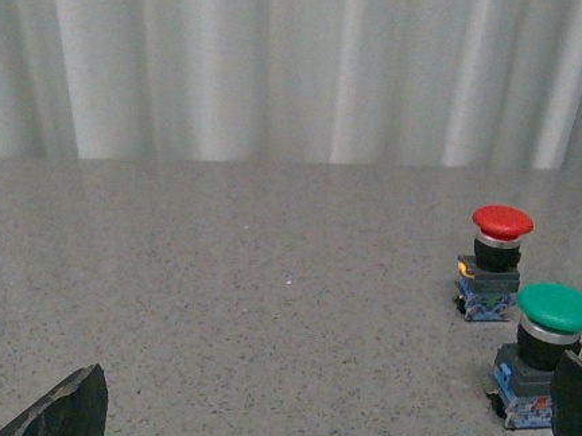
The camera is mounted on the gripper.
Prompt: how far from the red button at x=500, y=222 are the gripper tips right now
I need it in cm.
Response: 28.8cm

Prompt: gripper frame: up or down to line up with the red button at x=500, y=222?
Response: down

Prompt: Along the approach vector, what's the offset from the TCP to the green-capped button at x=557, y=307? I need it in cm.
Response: 14.0cm

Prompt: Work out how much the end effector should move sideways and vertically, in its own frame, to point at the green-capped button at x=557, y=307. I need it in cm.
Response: 13.3cm to the right, then 8.0cm down

